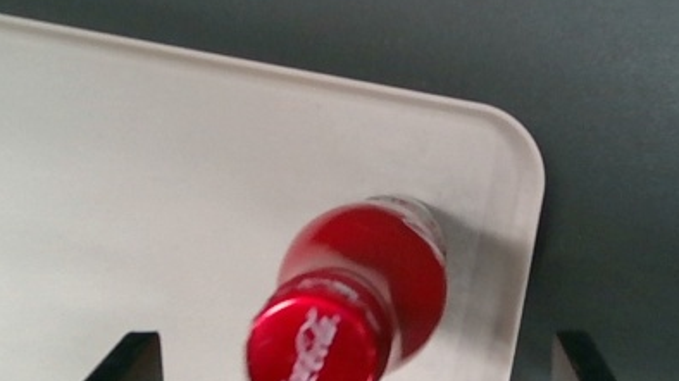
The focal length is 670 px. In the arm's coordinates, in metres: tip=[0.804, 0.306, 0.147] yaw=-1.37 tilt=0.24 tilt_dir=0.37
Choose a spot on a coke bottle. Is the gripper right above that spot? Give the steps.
Coke bottle: at (350, 306)
Where the gripper would land: (351, 344)
Error right in the image ≈ 0.004 m
Error up in the image ≈ 0.013 m
Image right, in the arm's axes = (cos(yaw), sin(yaw)) = (cos(-1.37), sin(-1.37)) = (0.199, -0.980)
Image up, in the arm's axes = (-sin(yaw), cos(yaw)) = (0.980, 0.199)
Move = error right × image right + error up × image up = 0.004 × (0.199, -0.980) + 0.013 × (0.980, 0.199) = (0.014, -0.001) m
New position = tip + move = (0.804, 0.306) + (0.014, -0.001) = (0.818, 0.305) m
Length of the move = √(0.014² + (-0.001)²) = 0.014 m
Lined up (within 0.02 m)? 0.014 < 0.02, so yes
